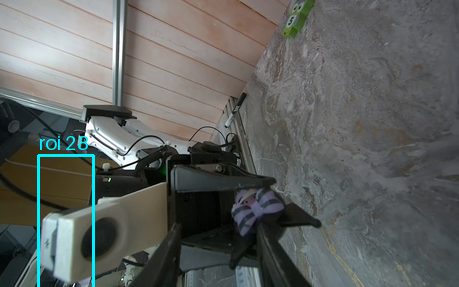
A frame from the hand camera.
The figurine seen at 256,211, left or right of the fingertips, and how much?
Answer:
0.8 inches to the right, approximately.
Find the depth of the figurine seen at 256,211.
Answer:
Roughly 3.7 inches from the viewpoint.
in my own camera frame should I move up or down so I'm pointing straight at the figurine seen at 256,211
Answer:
The gripper should go up.
